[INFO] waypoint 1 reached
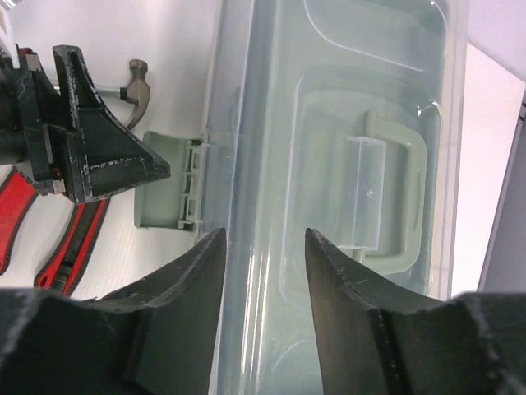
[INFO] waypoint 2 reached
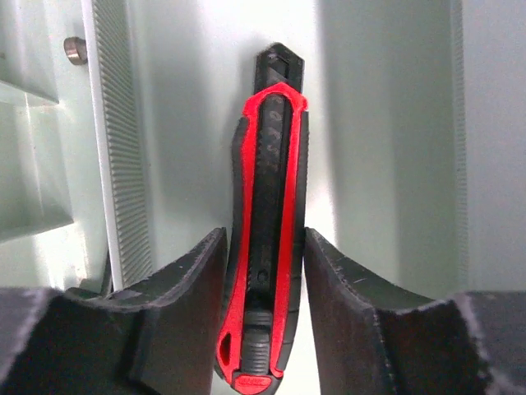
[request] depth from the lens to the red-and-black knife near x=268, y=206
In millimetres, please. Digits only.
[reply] 146
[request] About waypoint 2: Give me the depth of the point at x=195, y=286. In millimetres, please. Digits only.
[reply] 87
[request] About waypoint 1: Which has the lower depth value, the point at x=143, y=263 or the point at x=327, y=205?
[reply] point at x=327, y=205
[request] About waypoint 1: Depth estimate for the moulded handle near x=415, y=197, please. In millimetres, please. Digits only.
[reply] 255
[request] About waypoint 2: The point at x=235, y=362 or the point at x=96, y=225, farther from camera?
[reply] point at x=96, y=225
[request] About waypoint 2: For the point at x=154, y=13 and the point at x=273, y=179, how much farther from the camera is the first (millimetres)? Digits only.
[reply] 107
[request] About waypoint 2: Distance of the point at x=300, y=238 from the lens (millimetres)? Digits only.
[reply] 148
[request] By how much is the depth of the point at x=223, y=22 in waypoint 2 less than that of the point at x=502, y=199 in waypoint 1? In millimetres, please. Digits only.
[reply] 373
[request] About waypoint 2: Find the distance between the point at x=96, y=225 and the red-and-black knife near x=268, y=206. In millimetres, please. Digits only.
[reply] 196
